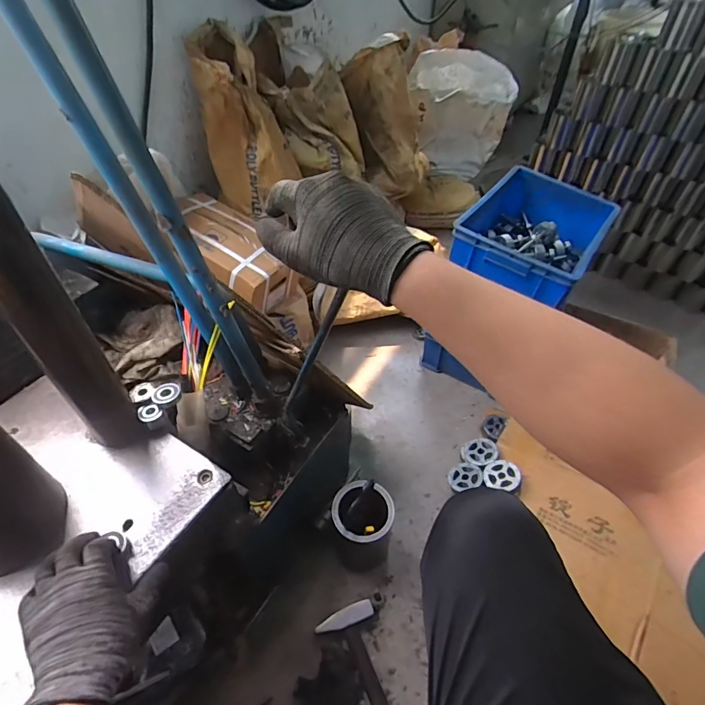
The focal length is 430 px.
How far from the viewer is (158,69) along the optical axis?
108.8cm

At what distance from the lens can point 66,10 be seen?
0.38m

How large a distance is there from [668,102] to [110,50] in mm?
1491

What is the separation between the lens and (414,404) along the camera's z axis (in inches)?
48.98

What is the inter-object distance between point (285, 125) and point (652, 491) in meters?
1.36

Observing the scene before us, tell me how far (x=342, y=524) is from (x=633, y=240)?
1433 mm

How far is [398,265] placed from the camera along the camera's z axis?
32.7 cm

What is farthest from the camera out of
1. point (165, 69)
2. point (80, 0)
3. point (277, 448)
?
point (165, 69)

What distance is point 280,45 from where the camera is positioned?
135.3cm

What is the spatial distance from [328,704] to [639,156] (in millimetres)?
1665

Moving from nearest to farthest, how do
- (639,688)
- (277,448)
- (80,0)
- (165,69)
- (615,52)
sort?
(639,688) < (277,448) < (80,0) < (165,69) < (615,52)

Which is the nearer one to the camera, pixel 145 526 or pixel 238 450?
pixel 145 526

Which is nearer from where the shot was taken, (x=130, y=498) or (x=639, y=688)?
(x=639, y=688)

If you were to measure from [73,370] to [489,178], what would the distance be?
6.520ft

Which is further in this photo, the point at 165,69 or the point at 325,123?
the point at 325,123

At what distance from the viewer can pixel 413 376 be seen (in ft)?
4.25

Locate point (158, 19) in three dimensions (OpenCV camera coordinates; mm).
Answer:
(-463, -795, 1038)

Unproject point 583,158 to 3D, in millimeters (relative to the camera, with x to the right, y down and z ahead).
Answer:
(779, -654, 1463)

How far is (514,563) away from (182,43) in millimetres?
1352

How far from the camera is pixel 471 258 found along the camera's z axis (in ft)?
3.30

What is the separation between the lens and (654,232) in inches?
58.05

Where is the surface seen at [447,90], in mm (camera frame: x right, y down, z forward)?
(367, -1012, 1679)

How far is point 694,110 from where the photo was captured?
1.21 metres
